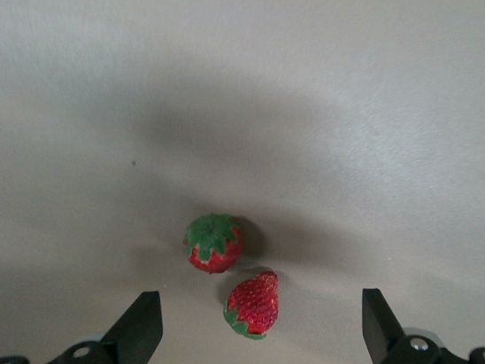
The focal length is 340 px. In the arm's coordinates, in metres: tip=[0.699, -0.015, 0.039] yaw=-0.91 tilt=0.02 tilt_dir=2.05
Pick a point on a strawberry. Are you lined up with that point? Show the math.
Strawberry: pixel (250, 307)
Where the gripper would land: (267, 270)
Error right in the image ≈ -0.008 m
Error up in the image ≈ -0.013 m
Image right, in the arm's axes = (cos(yaw), sin(yaw)) = (cos(-0.91), sin(-0.91)) = (0.614, -0.790)
Image up, in the arm's axes = (-sin(yaw), cos(yaw)) = (0.790, 0.614)
Move = error right × image right + error up × image up = -0.008 × (0.614, -0.790) + (-0.013) × (0.790, 0.614) = (-0.015, -0.002) m
Goal = tip + move = (0.699, -0.015) + (-0.015, -0.002) = (0.684, -0.017) m
Length of the move = √((-0.015)² + (-0.002)²) = 0.015 m
Lined up (within 0.02 m)? 0.015 < 0.02, so yes
